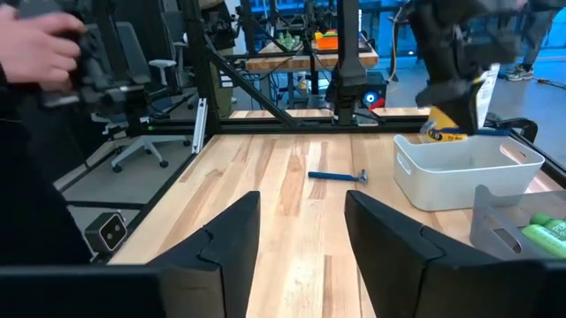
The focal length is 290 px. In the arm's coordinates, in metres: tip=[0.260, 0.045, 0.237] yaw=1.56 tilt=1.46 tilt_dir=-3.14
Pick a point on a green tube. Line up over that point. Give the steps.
Green tube: at (541, 233)
Where the gripper would land: below the image
Gap right in the image ≈ 0.302 m
Gap up in the image ≈ 0.196 m
Image right, in the arm's axes = (cos(yaw), sin(yaw)) = (cos(1.56), sin(1.56)) = (0.011, 1.000)
Image up, in the arm's axes = (-sin(yaw), cos(yaw)) = (-1.000, 0.011)
Move = gap right × image right + gap up × image up = 0.302 × (0.011, 1.000) + 0.196 × (-1.000, 0.011) = (-0.193, 0.304) m
New position = tip + move = (0.260, 0.045) + (-0.193, 0.304) = (0.067, 0.349) m
Length of the move = √((-0.193)² + 0.304²) = 0.360 m
Already lined up (within 0.02 m)? 0.360 ≥ 0.02, so no
